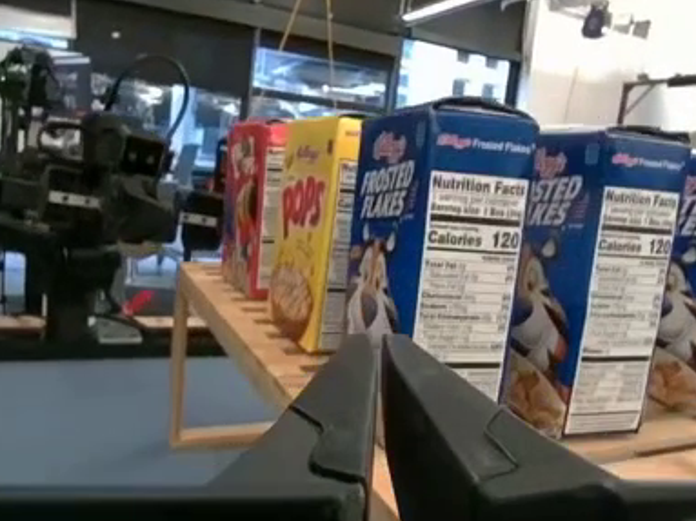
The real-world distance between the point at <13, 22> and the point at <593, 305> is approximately 254 centimeters.
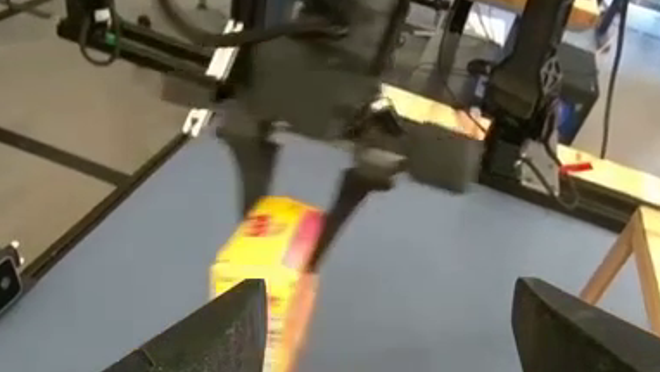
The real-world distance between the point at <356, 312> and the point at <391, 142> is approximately 25 centimeters.
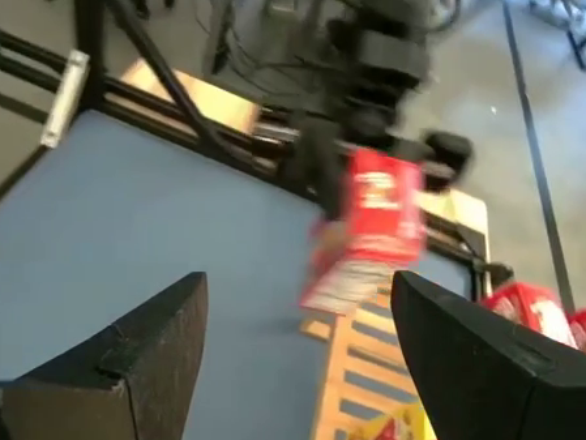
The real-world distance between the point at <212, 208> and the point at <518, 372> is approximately 63 centimeters.
